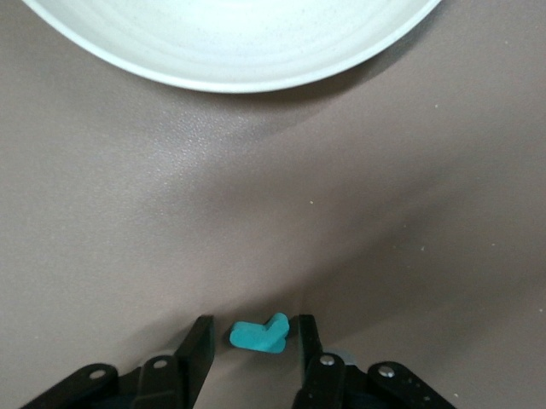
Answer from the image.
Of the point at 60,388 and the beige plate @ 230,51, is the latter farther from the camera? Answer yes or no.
yes
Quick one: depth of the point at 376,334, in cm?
Its depth is about 16.1 cm.
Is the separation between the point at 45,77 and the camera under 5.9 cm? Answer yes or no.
no
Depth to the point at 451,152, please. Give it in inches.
Close to 6.1 in.
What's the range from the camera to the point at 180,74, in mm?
Somewhere near 129 mm.
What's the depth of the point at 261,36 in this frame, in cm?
Around 14.1 cm.
